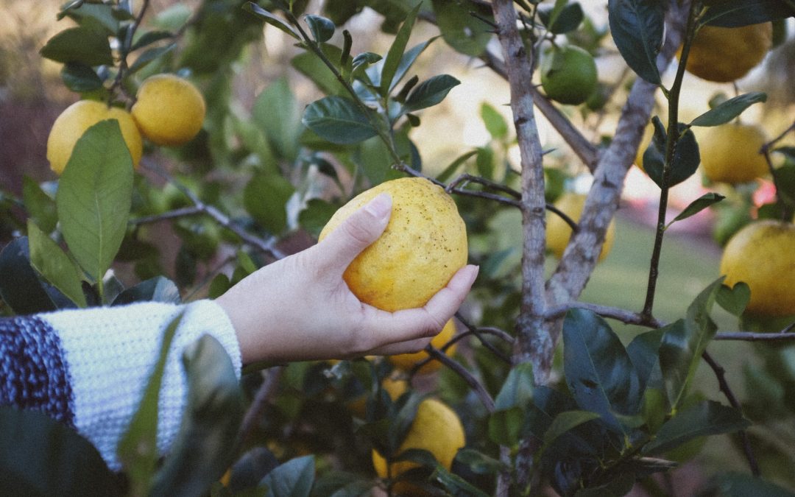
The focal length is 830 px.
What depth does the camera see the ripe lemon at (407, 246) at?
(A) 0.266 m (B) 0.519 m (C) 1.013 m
(B)

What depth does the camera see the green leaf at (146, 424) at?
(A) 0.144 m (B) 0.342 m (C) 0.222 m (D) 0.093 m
(B)

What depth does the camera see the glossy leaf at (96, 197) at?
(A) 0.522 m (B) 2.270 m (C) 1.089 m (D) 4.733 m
(A)

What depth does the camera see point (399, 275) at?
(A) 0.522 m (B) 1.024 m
(A)

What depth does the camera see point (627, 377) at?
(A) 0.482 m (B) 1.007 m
(A)

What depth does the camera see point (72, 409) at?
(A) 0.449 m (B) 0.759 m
(A)

